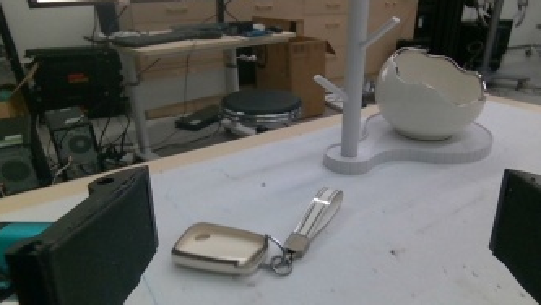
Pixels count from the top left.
### Point to the fob.
216,247

### Would you say the strap lies more than 0.12 m from where the camera is? (yes/no)
yes

### Is the spot at pixel 213,300 more than 0.1 m from where the picture was taken? (yes/no)
yes

